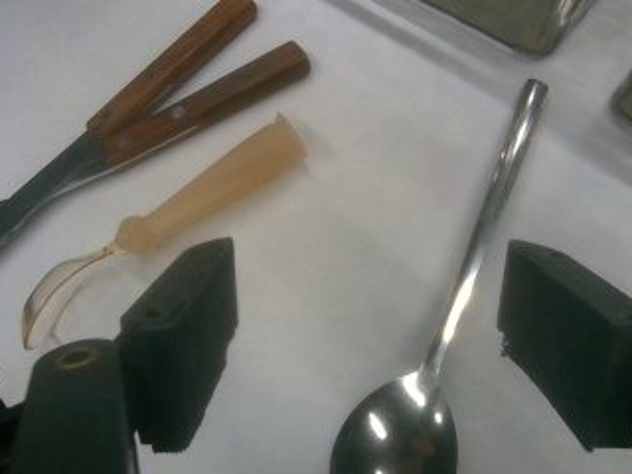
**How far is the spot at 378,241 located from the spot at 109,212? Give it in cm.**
11.5 cm

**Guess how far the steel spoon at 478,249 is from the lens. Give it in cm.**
15.8 cm

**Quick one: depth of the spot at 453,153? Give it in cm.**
17.4 cm

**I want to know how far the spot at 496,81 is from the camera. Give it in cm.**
18.2 cm

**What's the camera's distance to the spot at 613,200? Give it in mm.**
157 mm

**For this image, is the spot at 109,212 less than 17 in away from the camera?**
yes

